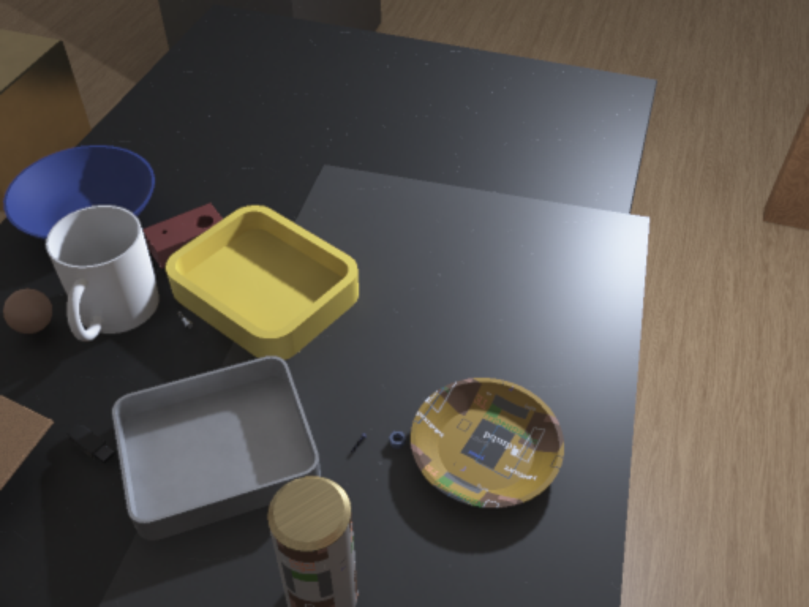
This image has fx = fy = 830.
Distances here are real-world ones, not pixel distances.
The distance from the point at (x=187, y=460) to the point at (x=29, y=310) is 0.221 meters.
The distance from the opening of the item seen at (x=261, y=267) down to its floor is 0.025 meters.
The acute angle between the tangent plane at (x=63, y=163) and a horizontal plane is 53°.
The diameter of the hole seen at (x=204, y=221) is 0.020 meters.
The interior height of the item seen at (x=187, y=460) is 0.026 meters.
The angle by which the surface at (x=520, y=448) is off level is 0°.
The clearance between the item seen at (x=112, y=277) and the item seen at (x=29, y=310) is 0.018 meters.
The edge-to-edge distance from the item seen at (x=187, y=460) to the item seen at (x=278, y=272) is 0.017 meters.
